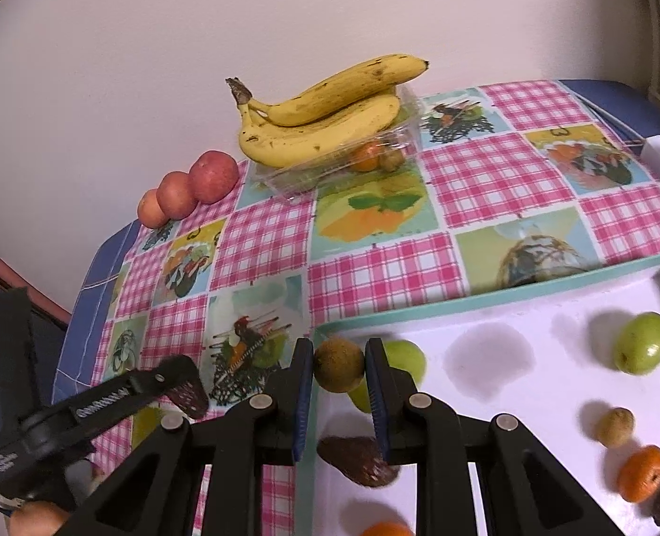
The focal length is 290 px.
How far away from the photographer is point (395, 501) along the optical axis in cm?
13.3

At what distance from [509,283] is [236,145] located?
43.6 centimetres

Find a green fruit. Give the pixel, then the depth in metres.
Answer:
(405, 359), 0.153 metres

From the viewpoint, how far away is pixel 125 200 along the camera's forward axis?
518 mm

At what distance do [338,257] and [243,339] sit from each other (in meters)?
0.114

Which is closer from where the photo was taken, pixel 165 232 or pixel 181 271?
pixel 181 271

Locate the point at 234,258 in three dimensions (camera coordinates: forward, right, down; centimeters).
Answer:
(30.9, -10.6, -1.1)

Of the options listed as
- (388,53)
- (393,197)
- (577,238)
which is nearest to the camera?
(577,238)

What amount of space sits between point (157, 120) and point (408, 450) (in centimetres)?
53.8

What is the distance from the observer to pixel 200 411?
19.2cm

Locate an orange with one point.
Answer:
(641,472)

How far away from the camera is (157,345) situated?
30.1cm

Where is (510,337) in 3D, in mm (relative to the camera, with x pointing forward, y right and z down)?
(159, 118, 45)

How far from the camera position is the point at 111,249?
562 mm

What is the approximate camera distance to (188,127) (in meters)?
0.399

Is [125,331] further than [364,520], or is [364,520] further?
[125,331]

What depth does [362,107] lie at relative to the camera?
250mm

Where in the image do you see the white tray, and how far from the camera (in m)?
[502, 298], 0.154 m

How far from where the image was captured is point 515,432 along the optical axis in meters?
0.055

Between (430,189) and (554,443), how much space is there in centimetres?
22.8

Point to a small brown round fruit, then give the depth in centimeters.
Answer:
[337, 364], 11.6 centimeters
